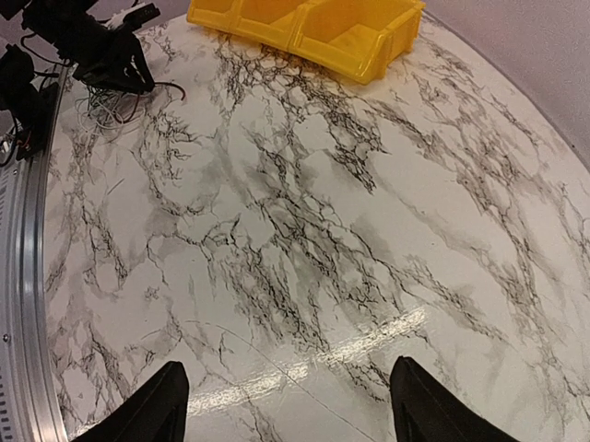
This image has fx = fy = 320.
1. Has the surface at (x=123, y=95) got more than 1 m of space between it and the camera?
nope
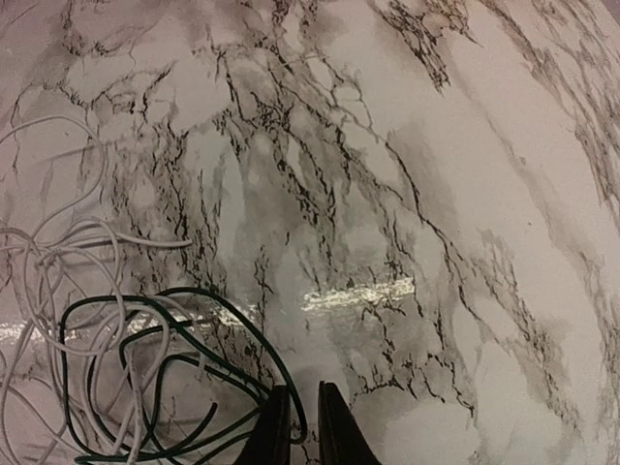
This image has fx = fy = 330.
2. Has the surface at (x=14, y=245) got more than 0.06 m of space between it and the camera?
yep
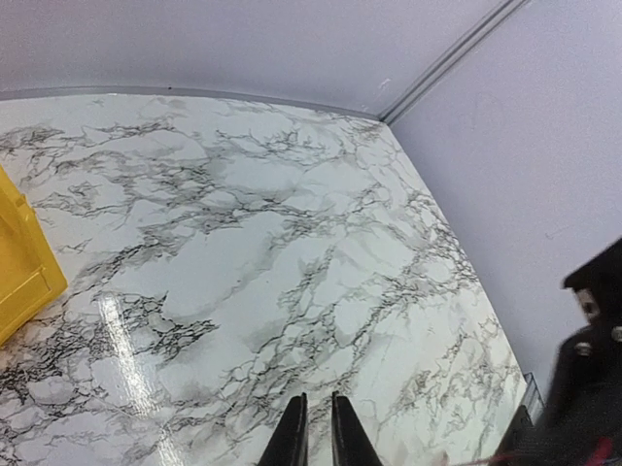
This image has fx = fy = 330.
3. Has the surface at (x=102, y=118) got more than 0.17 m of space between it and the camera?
yep
